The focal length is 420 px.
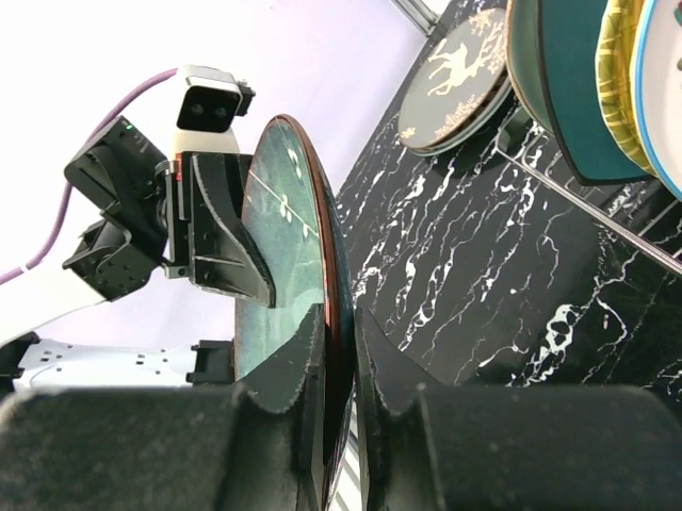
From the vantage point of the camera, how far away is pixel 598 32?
268 mm

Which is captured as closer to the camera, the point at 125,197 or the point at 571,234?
the point at 125,197

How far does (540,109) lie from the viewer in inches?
12.12

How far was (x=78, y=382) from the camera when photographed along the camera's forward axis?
47.9 centimetres

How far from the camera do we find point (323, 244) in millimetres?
132

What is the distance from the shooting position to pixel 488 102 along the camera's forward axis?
0.507m

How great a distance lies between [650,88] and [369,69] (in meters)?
0.752

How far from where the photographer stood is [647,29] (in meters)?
0.192

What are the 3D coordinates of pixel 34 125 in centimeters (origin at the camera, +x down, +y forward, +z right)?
(-21.6, 66.0, -49.7)

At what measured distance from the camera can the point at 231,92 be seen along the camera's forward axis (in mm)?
302

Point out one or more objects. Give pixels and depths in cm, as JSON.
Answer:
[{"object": "racked dark teal plate", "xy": [565, 91], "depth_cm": 28.0}, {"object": "deer plate", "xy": [460, 77], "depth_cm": 59.0}]

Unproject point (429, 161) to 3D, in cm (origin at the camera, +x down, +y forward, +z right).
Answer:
(-14.7, 61.8, 12.6)

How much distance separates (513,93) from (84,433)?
60.5 cm

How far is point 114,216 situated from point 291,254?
0.722 ft

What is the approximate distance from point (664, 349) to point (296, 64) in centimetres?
75.7

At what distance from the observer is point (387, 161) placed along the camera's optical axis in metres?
0.724

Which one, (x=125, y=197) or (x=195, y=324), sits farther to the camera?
(x=195, y=324)

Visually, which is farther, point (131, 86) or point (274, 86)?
point (274, 86)
